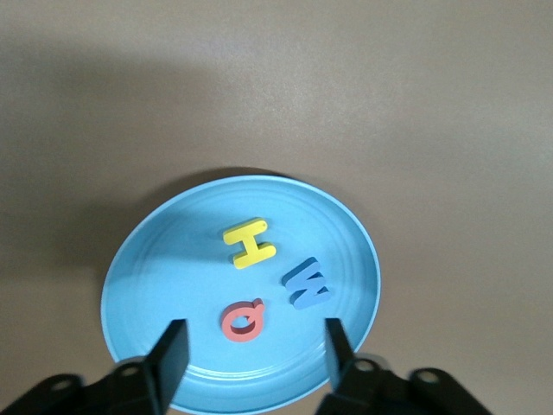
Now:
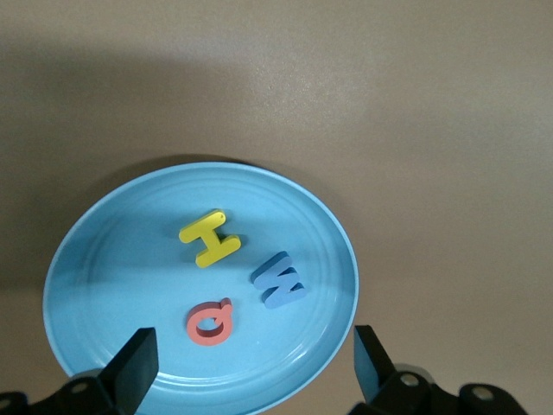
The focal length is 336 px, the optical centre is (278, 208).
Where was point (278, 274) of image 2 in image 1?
[307, 278]
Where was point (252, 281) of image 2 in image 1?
[283, 283]
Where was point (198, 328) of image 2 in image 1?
[232, 326]
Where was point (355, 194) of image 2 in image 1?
[379, 207]
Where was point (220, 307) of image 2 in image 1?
[253, 306]
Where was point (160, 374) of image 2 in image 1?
[192, 368]
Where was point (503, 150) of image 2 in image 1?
[511, 171]
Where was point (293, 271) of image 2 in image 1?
[320, 275]
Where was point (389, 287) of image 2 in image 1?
[404, 293]
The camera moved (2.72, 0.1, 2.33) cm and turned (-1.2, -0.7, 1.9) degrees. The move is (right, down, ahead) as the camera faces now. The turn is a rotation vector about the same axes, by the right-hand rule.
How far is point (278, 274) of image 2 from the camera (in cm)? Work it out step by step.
Match in image 1: (307, 278)
Lens distortion: small
Corrected for the turn = (307, 278) rotated by (1.2, 0.7, -1.9) degrees = (313, 270)
Disparity in x = 313 - 278 = 35 px
Pixels from centre = 313 - 278 = 35 px
Depth = (focal length × move right - pixels from centre × move ahead) / disparity = (336 × 2.72 - 35 × 2.33) / 35 = (913.92 - 81.55) / 35 = 832.37 / 35 = 23.8 cm
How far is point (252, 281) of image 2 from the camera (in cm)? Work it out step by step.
Match in image 1: (283, 283)
Lens distortion: small
Corrected for the turn = (283, 283) rotated by (1.2, 0.7, -1.9) degrees = (289, 275)
Disparity in x = 289 - 252 = 37 px
Pixels from centre = 289 - 278 = 11 px
Depth = (focal length × move right - pixels from centre × move ahead) / disparity = (336 × 2.72 - 11 × 2.33) / 37 = (913.92 - 25.63) / 37 = 888.29 / 37 = 24.0 cm
